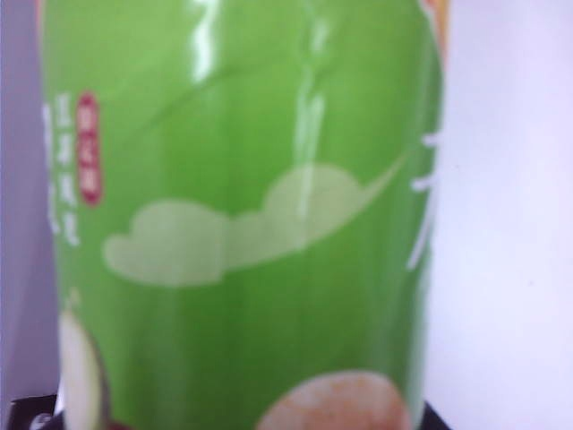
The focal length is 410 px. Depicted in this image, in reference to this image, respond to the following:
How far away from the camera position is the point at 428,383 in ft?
0.789

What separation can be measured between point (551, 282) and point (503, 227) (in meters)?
0.041

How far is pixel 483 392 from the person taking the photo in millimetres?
230

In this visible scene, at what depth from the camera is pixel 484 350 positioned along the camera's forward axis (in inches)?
9.30

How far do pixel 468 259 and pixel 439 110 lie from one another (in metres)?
0.100

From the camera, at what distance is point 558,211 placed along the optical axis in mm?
246

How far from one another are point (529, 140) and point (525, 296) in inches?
3.94

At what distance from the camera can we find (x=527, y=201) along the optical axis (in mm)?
252

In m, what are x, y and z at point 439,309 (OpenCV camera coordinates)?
(0.089, 0.057, 0.250)

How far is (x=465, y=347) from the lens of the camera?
0.240 m

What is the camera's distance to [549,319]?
0.231 m

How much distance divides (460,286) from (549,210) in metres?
0.070

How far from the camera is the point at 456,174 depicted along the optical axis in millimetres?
269

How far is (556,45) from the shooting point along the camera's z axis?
275 millimetres

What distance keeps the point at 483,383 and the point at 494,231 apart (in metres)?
0.090

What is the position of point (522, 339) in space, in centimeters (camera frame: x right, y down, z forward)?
(13.0, 7.0, 23.2)

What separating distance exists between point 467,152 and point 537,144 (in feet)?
0.135

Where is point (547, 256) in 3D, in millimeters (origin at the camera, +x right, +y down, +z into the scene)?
(149, 24, 241)
